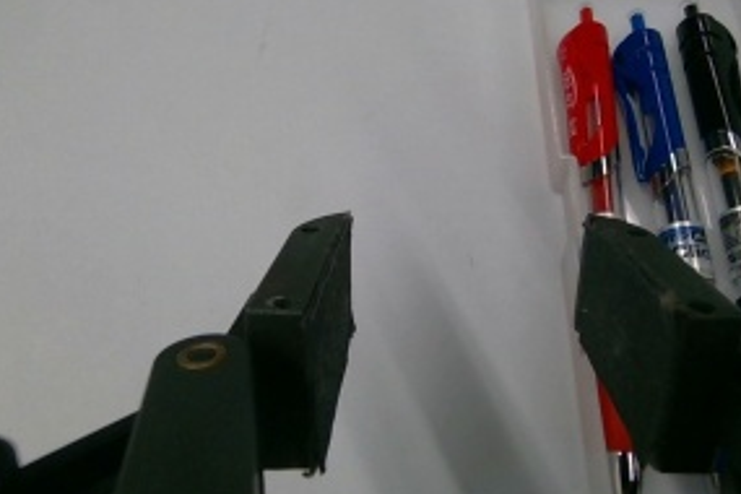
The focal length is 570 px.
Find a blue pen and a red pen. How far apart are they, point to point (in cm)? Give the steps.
Blue pen: at (643, 76), depth ≈ 16.6 cm
Red pen: at (583, 45), depth ≈ 17.0 cm
Difference in the image plane ≈ 2.0 cm
Depth difference = 17.0 - 16.6 = 0.4 cm
Total distance = sqrt(difference in the image plane^2 + depth difference^2) = sqrt(2.0^2 + 0.4^2) = 2.0 cm
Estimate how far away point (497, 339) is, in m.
0.15
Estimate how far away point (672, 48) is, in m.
0.18
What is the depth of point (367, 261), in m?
0.16
